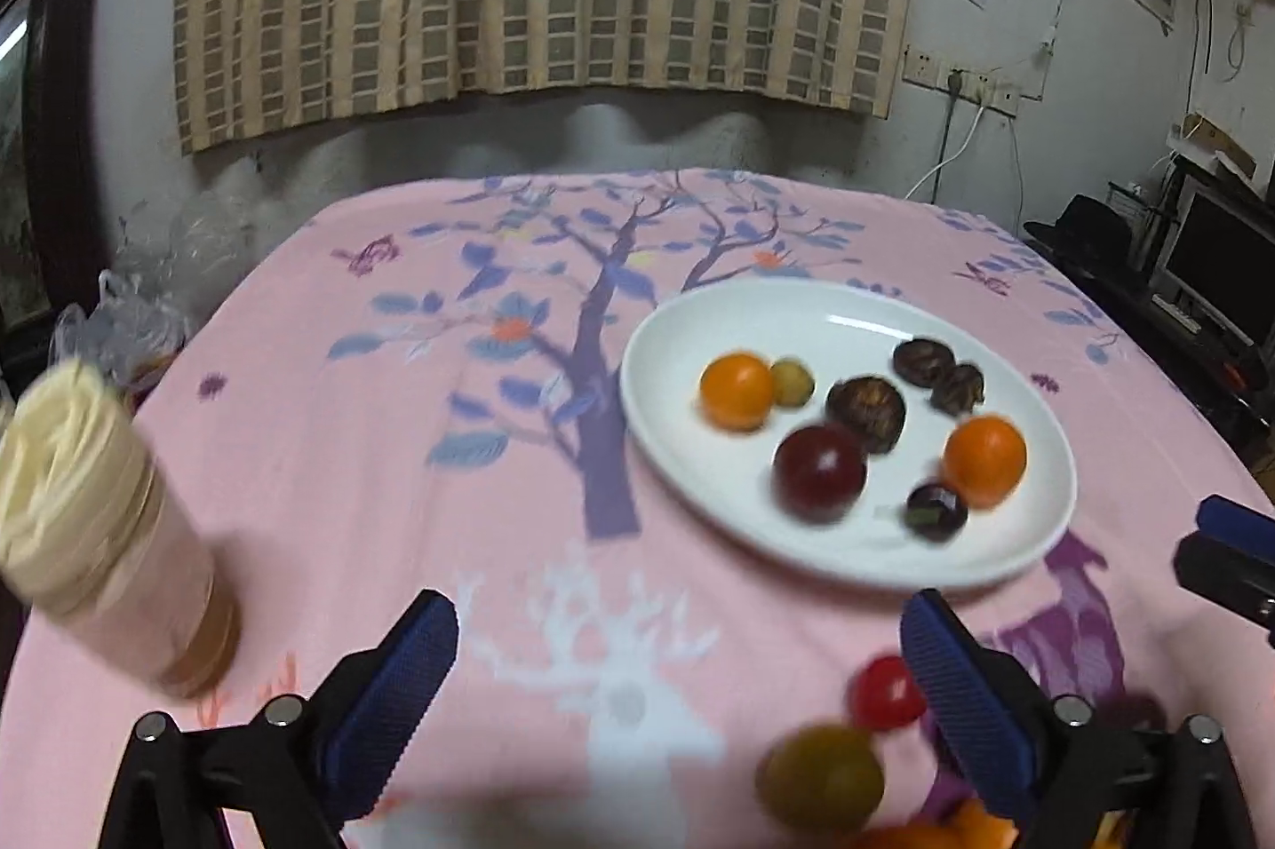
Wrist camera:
1. Would the dark red plum need a longer hook than the green fruit at (821,776) to pull it in to the camera?
yes
2. Would it be accurate to say the dark red plum is farther from the camera than the green fruit at (821,776)?
yes
3. If objects in the photo were listed from top to bottom, which of the dark red plum or the green fruit at (821,776) would come earlier?
the dark red plum
4. Should a planner that only sees the left half of the picture be able to grasp the red tomato at (886,692)?
no
